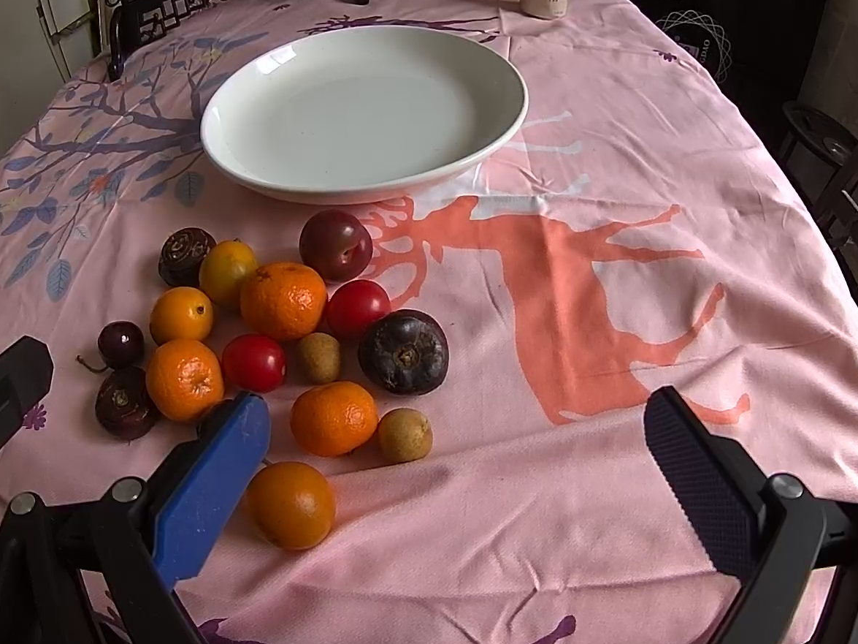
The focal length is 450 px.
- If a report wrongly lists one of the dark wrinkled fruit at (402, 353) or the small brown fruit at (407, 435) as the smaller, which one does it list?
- the dark wrinkled fruit
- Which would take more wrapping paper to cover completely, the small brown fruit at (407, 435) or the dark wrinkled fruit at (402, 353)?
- the dark wrinkled fruit
